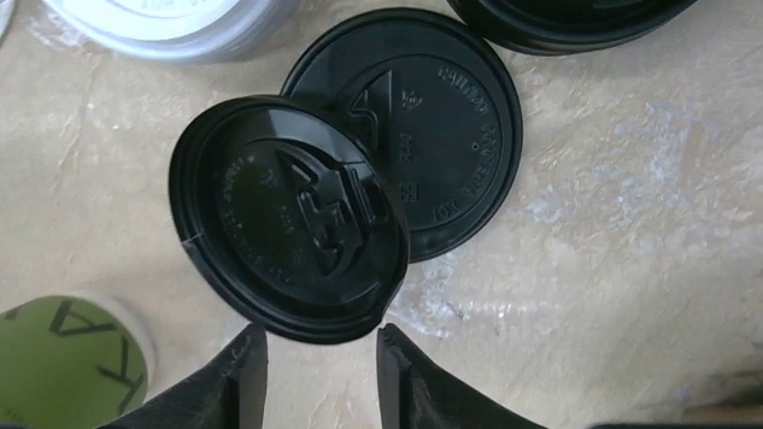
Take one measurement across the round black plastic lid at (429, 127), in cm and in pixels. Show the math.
True span ≈ 8.1 cm
Opposite edges: (348, 21), (495, 212)
Span in pixels = √((495 - 348)² + (212 - 21)²) = 241 px
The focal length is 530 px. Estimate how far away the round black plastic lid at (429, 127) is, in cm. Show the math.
Depth = focal length × true span / span in pixels = 530 × 8.1 / 241 = 17.8 cm
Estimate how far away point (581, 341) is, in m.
0.211
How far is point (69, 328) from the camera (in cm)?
18.9
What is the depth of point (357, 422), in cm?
23.5
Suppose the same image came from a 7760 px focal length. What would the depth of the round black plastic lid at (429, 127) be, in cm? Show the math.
Depth = focal length × true span / span in pixels = 7760 × 8.1 / 241 = 260.8 cm
